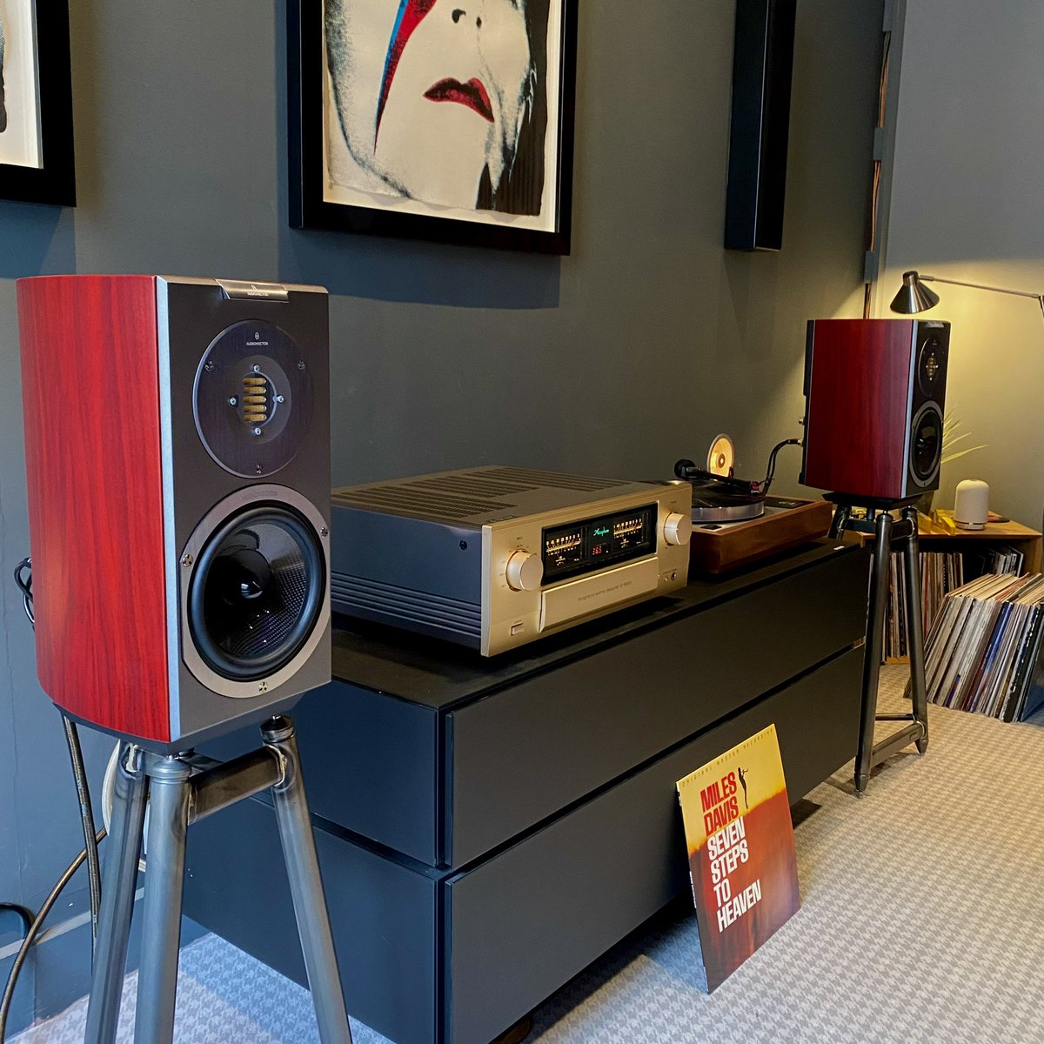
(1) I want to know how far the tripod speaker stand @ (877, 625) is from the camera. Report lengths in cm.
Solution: about 278.6 cm
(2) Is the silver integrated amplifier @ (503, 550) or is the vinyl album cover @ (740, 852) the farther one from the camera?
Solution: the vinyl album cover
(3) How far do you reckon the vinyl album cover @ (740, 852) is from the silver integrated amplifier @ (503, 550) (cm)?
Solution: about 72.0 cm
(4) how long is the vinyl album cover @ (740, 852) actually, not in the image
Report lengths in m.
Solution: about 0.366 m
